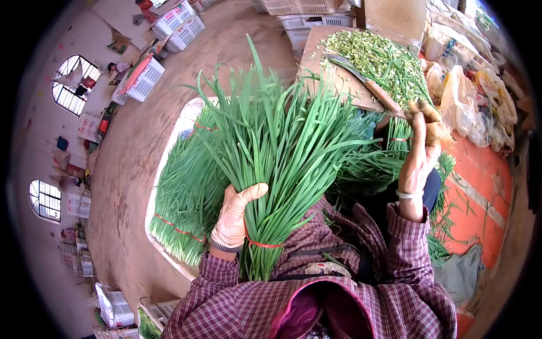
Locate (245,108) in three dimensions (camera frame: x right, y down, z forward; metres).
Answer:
(-0.049, -0.102, 0.270)

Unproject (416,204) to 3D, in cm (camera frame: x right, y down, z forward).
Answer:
(21.6, 5.3, 19.8)

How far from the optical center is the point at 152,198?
2.056 ft

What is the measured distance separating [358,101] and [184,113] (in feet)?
2.409

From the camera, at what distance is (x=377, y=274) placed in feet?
0.934

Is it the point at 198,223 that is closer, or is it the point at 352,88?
the point at 352,88

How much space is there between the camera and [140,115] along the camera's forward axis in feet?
5.535

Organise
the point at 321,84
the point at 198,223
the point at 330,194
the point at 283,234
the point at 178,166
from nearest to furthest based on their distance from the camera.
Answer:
the point at 321,84
the point at 283,234
the point at 198,223
the point at 178,166
the point at 330,194

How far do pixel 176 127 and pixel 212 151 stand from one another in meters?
0.534

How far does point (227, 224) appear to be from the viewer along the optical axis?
0.288 metres

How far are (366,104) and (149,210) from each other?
2.975ft

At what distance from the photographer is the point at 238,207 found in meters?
0.290

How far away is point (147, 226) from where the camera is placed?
1.929 ft

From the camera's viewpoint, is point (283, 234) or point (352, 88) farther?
point (352, 88)

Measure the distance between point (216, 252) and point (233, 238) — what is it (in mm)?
51

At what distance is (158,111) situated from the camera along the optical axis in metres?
1.434

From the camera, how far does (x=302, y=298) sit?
19.4 centimetres

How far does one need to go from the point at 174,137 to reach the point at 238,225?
60.7 centimetres

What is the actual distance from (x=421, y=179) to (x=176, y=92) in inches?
73.45

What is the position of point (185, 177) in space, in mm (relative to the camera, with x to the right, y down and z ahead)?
(-310, 23, 539)

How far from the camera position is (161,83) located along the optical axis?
5.213ft

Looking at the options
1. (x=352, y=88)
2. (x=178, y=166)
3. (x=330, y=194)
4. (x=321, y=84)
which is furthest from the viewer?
(x=330, y=194)

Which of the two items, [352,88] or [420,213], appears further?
[352,88]
